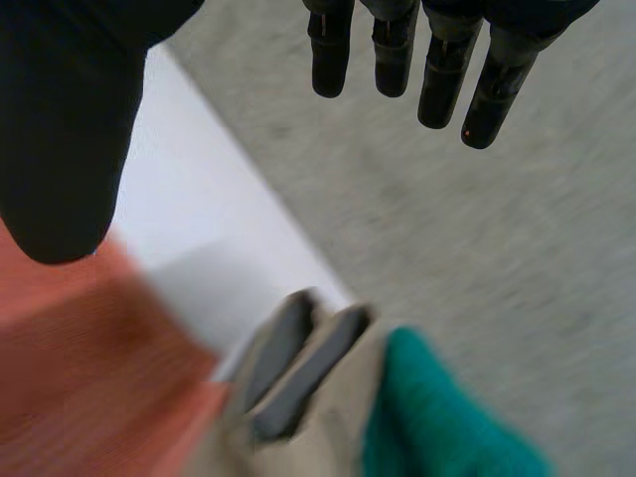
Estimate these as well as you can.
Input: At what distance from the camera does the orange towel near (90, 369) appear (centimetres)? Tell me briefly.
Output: Roughly 22.7 cm from the viewpoint.
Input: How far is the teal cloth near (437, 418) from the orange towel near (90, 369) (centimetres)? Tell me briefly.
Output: Best guess: 19.5 cm.
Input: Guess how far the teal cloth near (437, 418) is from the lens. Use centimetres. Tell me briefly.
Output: The teal cloth near (437, 418) sits about 19.2 cm away.
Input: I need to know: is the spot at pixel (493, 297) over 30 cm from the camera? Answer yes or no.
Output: yes
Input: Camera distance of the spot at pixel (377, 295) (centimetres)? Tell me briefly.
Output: The depth is 63.5 cm.
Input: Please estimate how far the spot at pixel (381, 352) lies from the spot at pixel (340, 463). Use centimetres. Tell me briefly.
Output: It comes to 10.5 cm.
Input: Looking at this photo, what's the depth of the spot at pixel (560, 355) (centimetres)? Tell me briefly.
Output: About 57.9 cm.
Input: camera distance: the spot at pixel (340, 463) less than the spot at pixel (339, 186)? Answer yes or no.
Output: yes
